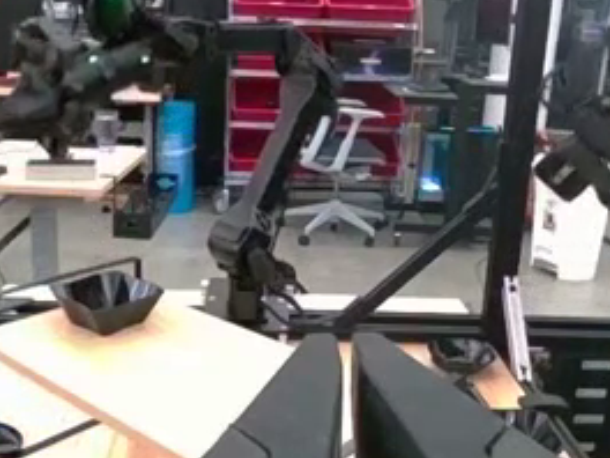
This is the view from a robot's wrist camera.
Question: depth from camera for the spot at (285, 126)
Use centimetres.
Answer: 105

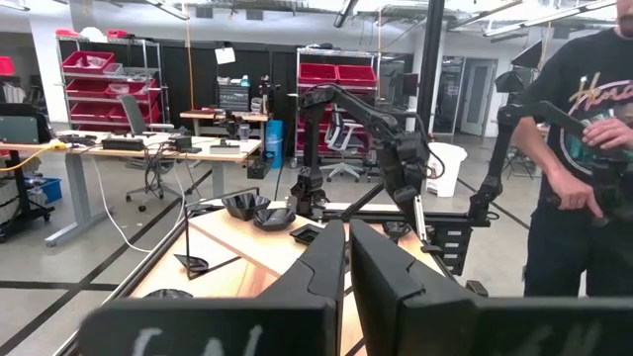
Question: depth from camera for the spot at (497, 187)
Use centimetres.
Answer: 103

